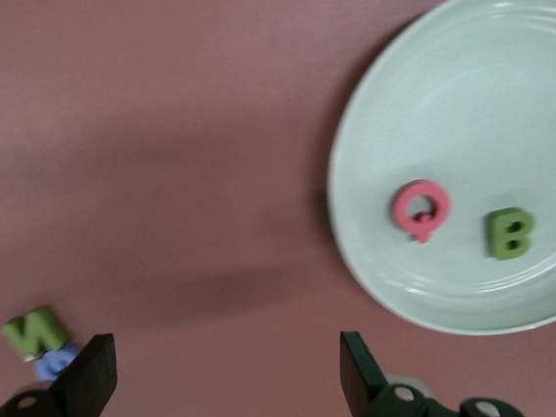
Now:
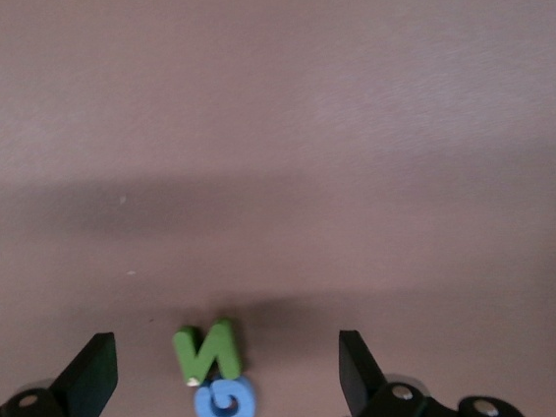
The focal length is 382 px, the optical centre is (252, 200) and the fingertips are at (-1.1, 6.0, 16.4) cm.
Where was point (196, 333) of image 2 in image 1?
[23, 321]
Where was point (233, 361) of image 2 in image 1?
[54, 336]
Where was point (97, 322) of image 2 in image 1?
out of view
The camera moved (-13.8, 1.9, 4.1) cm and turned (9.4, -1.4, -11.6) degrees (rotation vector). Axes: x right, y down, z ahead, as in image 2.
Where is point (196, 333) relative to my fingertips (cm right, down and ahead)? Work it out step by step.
Same point in image 1: (23, 321)
Lens distortion: small
Without the rotation = (23, 321) rotated by (-9.4, 1.4, 11.6) degrees = (-4, 340)
Parallax in x = -4 − 196 = -200 px
Pixels from centre = -4 − 252 = -256 px
Depth = (focal length × move right − pixels from centre × move ahead) / parallax = (382 × (-13.8) − (-256) × 4.1) / (-200) = (-5271.6 − (-1049.6)) / (-200) = -4222 / (-200) = 21.1 cm
Right of the camera = (x − centre x) × depth / focal length = (196 − 252) × 21.1 / 382 = -3.1 cm
Down from the camera = (y − centre y) × depth / focal length = (333 − 200) × 21.1 / 382 = 7.3 cm
Offset = (right, down, depth) − fingertips = (-3.1, 7.3, 21.1) − (-1.1, 6.0, 16.4) = (-2.0, 1.3, 4.7) cm
Would closing now pinch that exact spot? no
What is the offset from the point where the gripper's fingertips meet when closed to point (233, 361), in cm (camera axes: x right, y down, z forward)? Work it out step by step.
Same point in image 1: (54, 336)
Lens distortion: small
Without the rotation = (54, 336) rotated by (-9.4, 1.4, 11.6) degrees = (22, 363)
Parallax in x = 22 − 233 = -211 px
Pixels from centre = 22 − 252 = -230 px
Depth = (focal length × move right − pixels from centre × move ahead) / parallax = (382 × (-13.8) − (-230) × 4.1) / (-211) = (-5271.6 − (-943)) / (-211) = -4328.6 / (-211) = 20.5 cm
Right of the camera = (x − centre x) × depth / focal length = (233 − 252) × 20.5 / 382 = -1.0 cm
Down from the camera = (y − centre y) × depth / focal length = (361 − 200) × 20.5 / 382 = 8.6 cm
Offset = (right, down, depth) − fingertips = (-1.0, 8.6, 20.5) − (-1.1, 6.0, 16.4) = (0.1, 2.6, 4.1) cm
Would closing now pinch that exact spot? no
